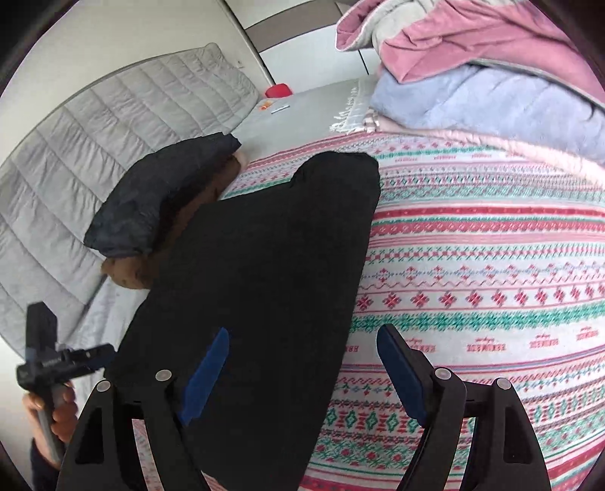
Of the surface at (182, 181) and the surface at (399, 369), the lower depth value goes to the surface at (399, 369).
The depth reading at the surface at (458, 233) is 0.231m.
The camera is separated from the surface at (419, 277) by 0.225m.
